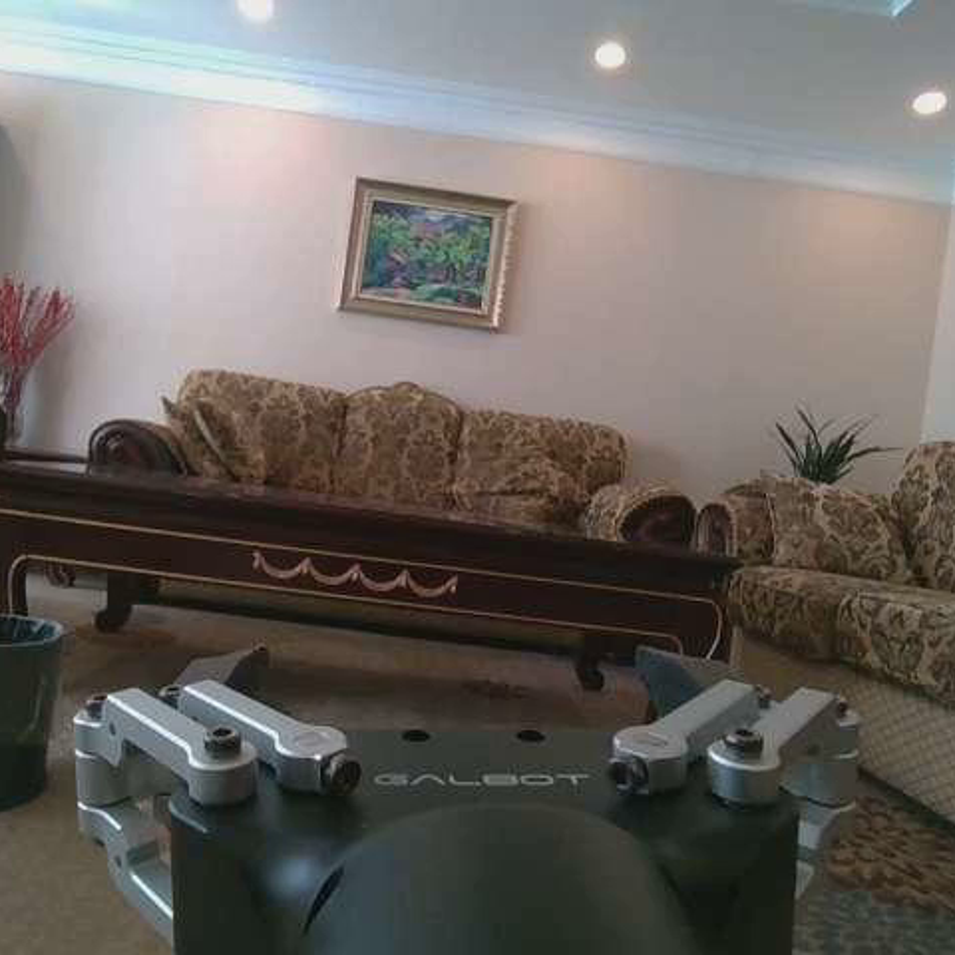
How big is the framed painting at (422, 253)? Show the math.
True size: about 77.2 cm
Edge pixels: (350, 244), (507, 265)
Size in pixels = sqrt((507 - 350)^2 + (265 - 244)^2) = 158 px
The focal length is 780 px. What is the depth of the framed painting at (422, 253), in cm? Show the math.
Depth = focal length * true size / size in pixels = 780 * 77.2 / 158 = 381.1 cm
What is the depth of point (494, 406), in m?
3.798
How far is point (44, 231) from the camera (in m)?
3.722
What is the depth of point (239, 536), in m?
1.706
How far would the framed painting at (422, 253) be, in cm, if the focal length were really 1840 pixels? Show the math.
Depth = focal length * true size / size in pixels = 1840 * 77.2 / 158 = 899.0 cm
